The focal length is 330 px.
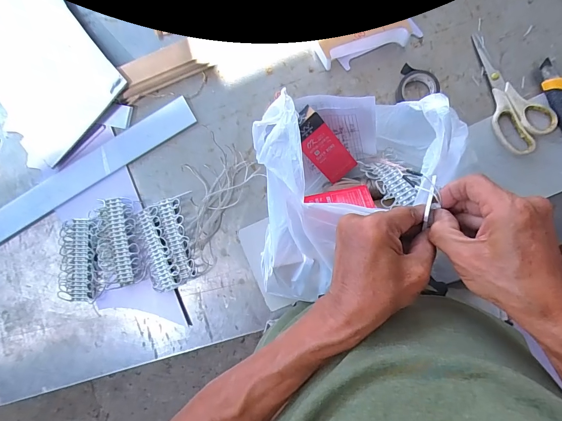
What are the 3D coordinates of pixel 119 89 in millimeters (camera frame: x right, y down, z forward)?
(-264, -197, 530)

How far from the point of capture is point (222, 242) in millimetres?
530

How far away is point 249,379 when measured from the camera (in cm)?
28.7

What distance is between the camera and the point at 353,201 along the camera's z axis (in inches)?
16.80

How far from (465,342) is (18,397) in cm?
70.2

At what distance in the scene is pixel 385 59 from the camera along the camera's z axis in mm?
506

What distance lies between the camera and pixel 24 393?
22.04 inches

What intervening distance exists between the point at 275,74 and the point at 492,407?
49.3 cm

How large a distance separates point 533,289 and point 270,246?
0.281m

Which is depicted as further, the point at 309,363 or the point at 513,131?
the point at 513,131

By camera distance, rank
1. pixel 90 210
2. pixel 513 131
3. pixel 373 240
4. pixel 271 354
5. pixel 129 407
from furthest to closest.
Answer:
pixel 129 407, pixel 90 210, pixel 513 131, pixel 271 354, pixel 373 240

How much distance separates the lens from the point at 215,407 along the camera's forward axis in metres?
0.286

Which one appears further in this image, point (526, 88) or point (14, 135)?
point (14, 135)

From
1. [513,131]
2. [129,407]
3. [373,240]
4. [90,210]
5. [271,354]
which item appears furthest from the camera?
[129,407]

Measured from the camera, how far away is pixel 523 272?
0.759 ft

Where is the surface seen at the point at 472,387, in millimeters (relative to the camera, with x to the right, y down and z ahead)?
(137, 127, 233)

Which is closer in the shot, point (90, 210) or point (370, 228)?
point (370, 228)

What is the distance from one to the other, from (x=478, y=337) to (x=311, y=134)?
28.8cm

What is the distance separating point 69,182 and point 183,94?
0.827ft

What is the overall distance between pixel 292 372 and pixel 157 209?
1.199 feet

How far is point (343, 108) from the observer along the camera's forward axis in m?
0.437

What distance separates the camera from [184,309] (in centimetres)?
52.8

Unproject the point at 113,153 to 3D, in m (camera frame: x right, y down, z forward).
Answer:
(-0.284, -0.096, 0.552)
